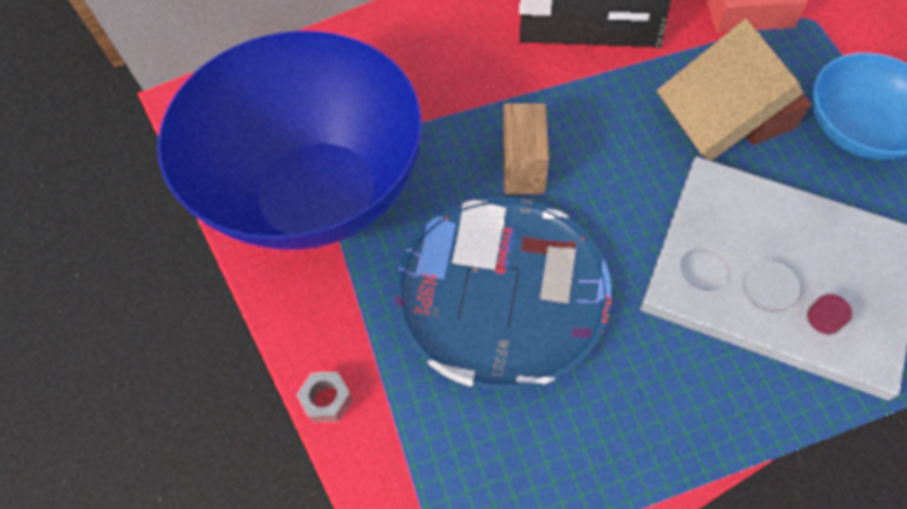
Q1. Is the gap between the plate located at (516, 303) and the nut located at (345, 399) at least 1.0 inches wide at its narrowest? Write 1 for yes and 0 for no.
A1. 1

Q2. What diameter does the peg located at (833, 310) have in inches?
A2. Approximately 1.1 inches

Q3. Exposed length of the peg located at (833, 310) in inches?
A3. Approximately 0.6 inches

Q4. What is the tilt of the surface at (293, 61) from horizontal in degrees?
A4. Approximately 68 deg

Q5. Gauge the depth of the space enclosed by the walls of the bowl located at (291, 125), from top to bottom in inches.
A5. Approximately 3.1 inches

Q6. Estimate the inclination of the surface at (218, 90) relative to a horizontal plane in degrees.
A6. Approximately 69 deg

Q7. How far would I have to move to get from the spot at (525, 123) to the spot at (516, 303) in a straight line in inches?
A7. Approximately 5.7 inches

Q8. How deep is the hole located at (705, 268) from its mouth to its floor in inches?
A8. Approximately 0.4 inches

